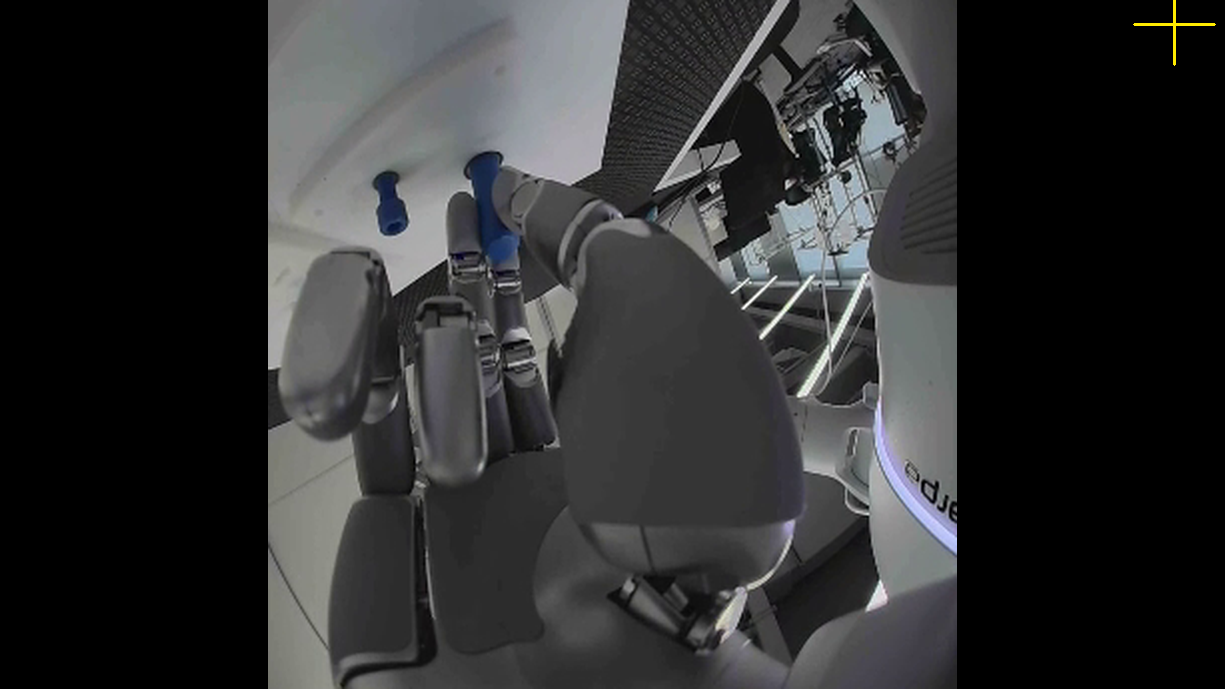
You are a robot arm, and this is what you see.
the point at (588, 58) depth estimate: 9.3 cm
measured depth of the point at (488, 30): 5.4 cm
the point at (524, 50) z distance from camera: 7.0 cm
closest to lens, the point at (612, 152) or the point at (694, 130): the point at (612, 152)
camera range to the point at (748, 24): 11.8 cm
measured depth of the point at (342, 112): 4.1 cm
